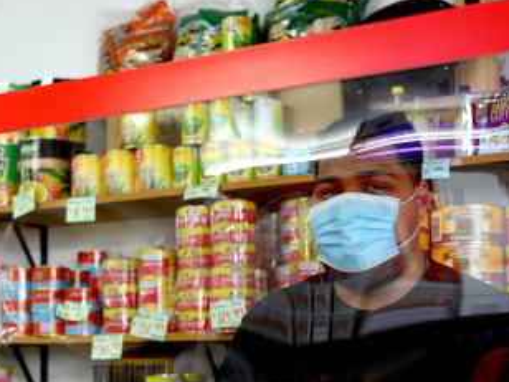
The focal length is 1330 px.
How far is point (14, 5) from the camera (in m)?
4.377
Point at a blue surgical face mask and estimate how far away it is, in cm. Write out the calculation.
Location: (357, 230)
Opposite edges: (314, 237), (418, 225)
Apparent size = √((418 - 314)² + (237 - 225)²) = 105 px
True size ≈ 14.8 cm
Depth = focal length · true size / apparent size = 1330 · 14.8 / 105 = 187.5 cm
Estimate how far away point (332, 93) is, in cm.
179.2
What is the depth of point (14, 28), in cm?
438.4
